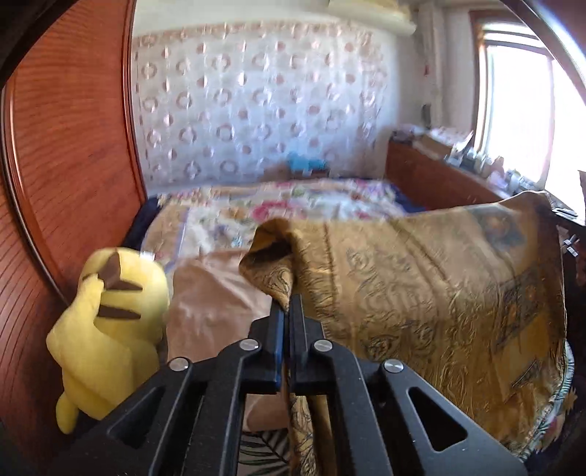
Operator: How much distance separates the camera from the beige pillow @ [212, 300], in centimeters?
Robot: It's about 24.2 cm away.
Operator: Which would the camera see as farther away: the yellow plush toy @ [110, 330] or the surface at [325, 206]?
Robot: The surface at [325, 206] is the more distant one.
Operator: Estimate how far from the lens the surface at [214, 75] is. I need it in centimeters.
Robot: The camera is 130.4 cm from the surface at [214, 75].
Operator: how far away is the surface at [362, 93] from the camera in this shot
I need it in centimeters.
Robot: It's about 159.4 cm away.
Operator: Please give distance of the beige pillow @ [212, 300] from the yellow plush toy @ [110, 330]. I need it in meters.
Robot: Looks like 0.226 m.
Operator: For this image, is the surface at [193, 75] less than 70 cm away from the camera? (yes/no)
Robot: no
